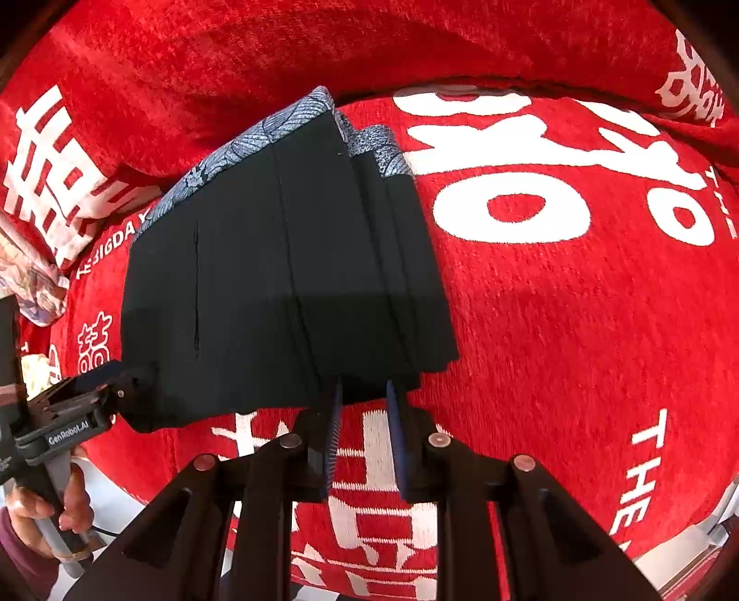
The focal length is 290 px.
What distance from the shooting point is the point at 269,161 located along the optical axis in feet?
0.497

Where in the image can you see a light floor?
(106, 499)

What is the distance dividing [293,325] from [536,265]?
153 millimetres

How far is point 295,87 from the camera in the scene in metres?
0.188

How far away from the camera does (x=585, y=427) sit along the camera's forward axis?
0.434ft

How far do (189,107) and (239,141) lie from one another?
0.385 ft

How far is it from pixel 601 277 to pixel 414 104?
0.696 ft

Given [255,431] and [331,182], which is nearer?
[331,182]

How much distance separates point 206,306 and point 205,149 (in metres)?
0.231

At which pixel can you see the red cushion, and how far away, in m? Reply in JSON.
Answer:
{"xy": [578, 324], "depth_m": 0.145}

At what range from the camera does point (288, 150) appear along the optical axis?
147mm

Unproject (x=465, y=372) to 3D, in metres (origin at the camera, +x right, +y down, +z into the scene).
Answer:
(0.062, 0.035, 0.162)

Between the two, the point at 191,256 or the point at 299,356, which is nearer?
the point at 299,356

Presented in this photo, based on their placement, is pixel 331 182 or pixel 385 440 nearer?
pixel 331 182

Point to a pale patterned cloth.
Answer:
(28, 278)

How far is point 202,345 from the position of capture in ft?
0.497

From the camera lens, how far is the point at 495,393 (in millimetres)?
155

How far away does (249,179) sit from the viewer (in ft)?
0.513

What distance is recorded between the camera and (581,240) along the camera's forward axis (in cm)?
15.1

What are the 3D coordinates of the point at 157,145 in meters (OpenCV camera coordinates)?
(-0.238, -0.195, 0.219)
